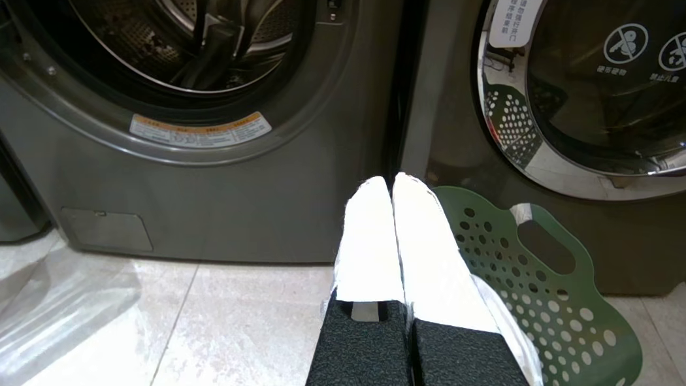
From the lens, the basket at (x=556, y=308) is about 60 cm away.
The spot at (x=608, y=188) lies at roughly 67 cm from the camera.
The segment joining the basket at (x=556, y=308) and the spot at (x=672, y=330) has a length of 47 cm.
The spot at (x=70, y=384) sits 72 cm from the camera.
